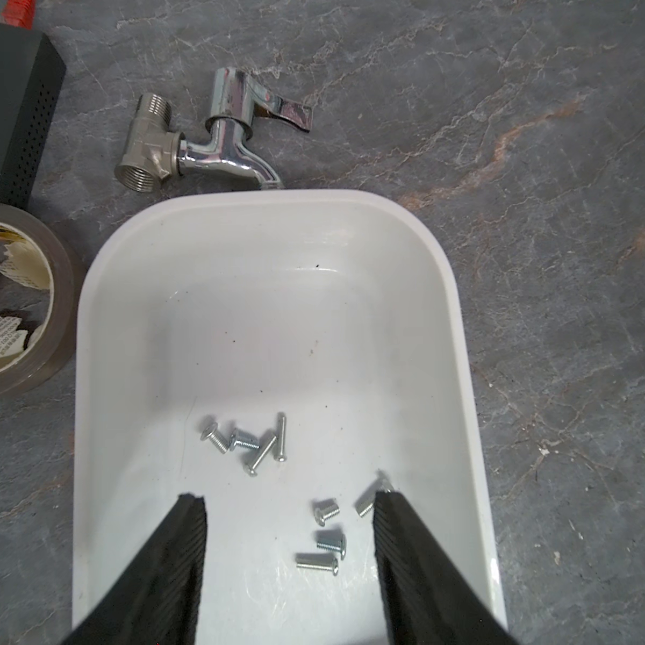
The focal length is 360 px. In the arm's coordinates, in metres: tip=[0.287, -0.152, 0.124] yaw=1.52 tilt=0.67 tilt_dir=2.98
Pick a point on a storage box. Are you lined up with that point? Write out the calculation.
Storage box: pixel (267, 234)
Going straight down, the gripper lands at: (268, 449)
Offset right in the image: about -0.002 m
Offset up in the image: about 0.104 m
Image right, in the arm's axes = (cos(yaw), sin(yaw)) = (cos(1.52), sin(1.52)) = (0.051, 0.999)
Image up, in the arm's axes = (-sin(yaw), cos(yaw)) = (-0.999, 0.051)
Move = offset right * image right + offset up * image up = -0.002 * (0.051, 0.999) + 0.104 * (-0.999, 0.051) = (-0.104, 0.003) m
Goal = tip + move = (0.287, -0.152) + (-0.104, 0.003) = (0.183, -0.149) m
Distance to move = sqrt((-0.104)^2 + 0.003^2) = 0.104 m
Lined up (within 0.02 m)? 0.104 >= 0.02, so no
